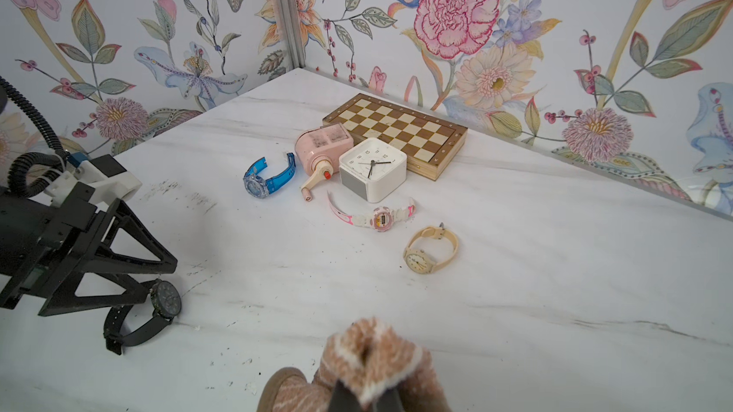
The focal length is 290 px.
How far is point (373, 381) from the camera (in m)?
0.08
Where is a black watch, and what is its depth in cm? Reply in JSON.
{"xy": [164, 295], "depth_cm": 32.4}
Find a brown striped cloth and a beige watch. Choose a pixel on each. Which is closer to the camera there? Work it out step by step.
Brown striped cloth: at (369, 358), depth ≈ 8.3 cm
Beige watch: at (421, 264), depth ≈ 35.3 cm
Comparison: 8.3 < 35.3
Answer: brown striped cloth
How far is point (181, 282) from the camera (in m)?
0.37
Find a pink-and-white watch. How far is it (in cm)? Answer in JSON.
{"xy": [384, 217], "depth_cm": 39.6}
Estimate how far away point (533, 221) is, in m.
0.41
